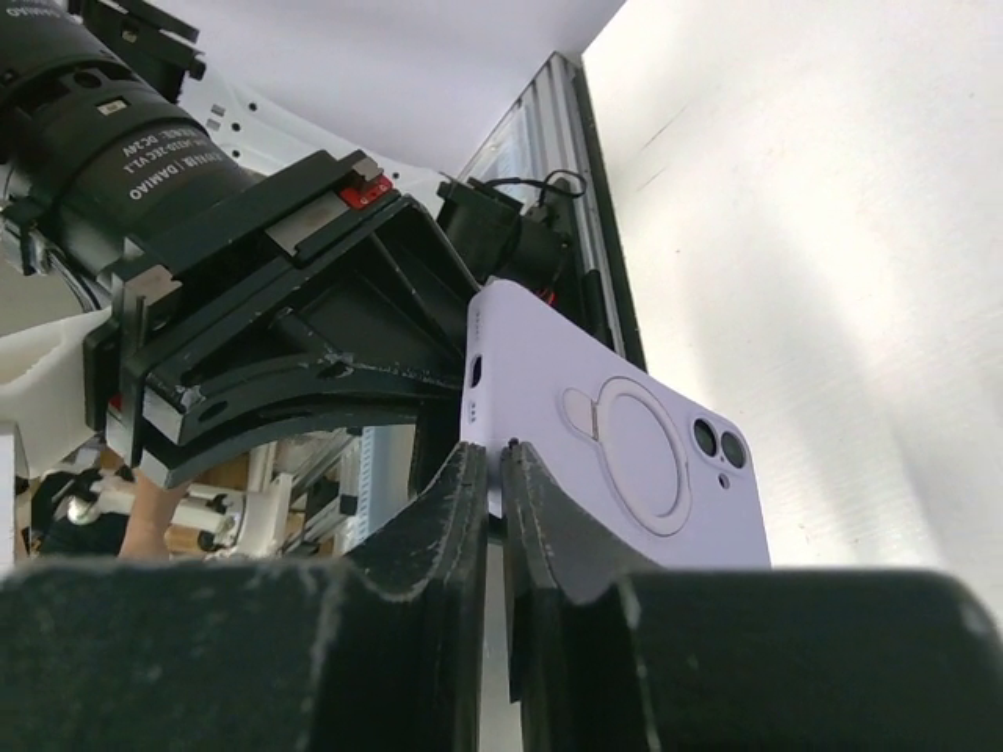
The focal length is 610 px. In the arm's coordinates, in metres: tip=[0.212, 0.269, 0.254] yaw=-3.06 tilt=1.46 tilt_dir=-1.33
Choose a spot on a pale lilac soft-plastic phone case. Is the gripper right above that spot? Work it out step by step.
Pale lilac soft-plastic phone case: pixel (611, 430)
Where the gripper would land: (931, 565)
Error right in the image ≈ -0.018 m
Error up in the image ≈ 0.027 m
Image right, in the arm's axes = (cos(yaw), sin(yaw)) = (cos(-3.06), sin(-3.06)) = (-0.997, -0.082)
Image up, in the arm's axes = (-sin(yaw), cos(yaw)) = (0.082, -0.997)
Move = error right × image right + error up × image up = -0.018 × (-0.997, -0.082) + 0.027 × (0.082, -0.997) = (0.020, -0.025) m
Target = tip + move = (0.212, 0.269) + (0.020, -0.025) = (0.232, 0.244) m
Length of the move = √(0.020² + (-0.025)²) = 0.032 m
Lined up (within 0.02 m)? 0.032 ≥ 0.02, so no
